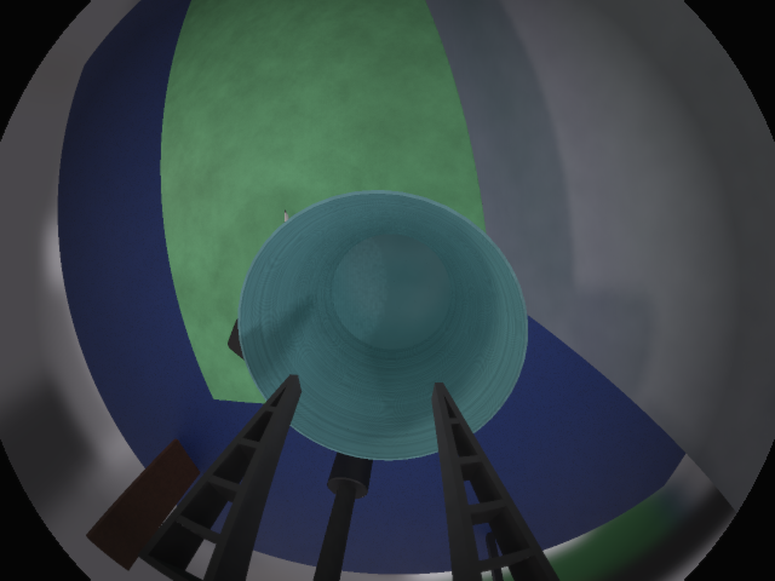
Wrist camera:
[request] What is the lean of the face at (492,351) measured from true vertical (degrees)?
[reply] 7
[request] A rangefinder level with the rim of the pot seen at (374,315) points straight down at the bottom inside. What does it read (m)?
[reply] 0.179
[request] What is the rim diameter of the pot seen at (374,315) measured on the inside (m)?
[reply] 0.213
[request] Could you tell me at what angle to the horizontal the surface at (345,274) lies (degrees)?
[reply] 0
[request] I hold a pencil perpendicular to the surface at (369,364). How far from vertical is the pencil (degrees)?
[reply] 81
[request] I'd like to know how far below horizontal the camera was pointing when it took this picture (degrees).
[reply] 77
